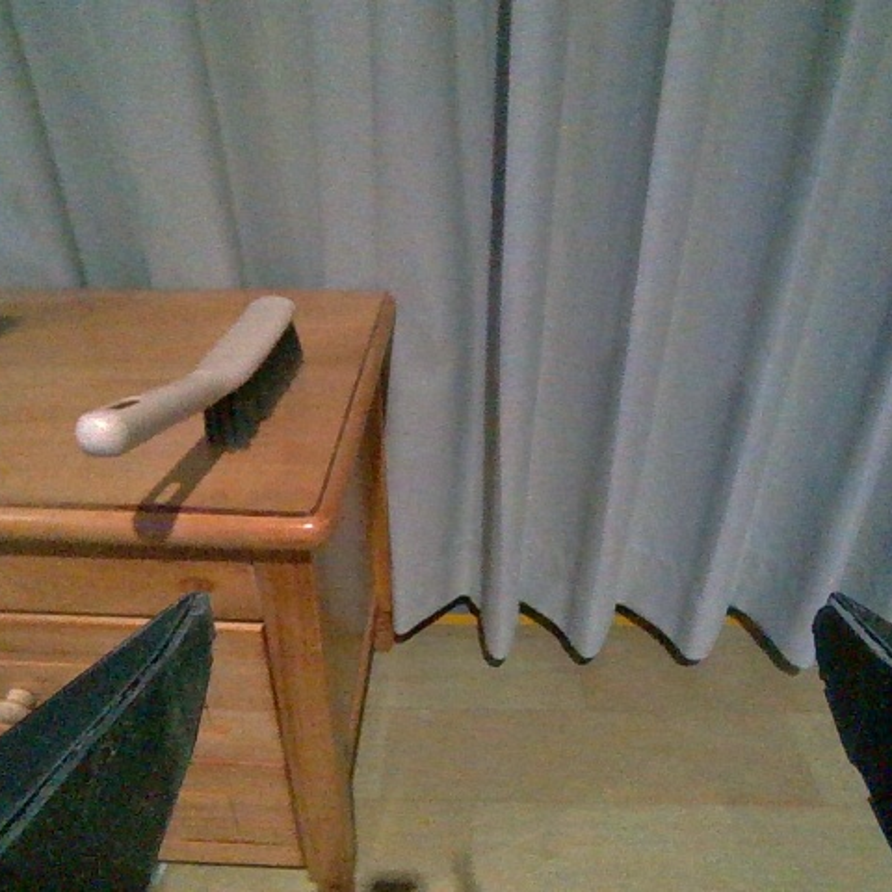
Q: Tell me the along-axis distance from the gripper's tips to the brush at <197, 381>. (Unit: mm)
A: 340 mm.
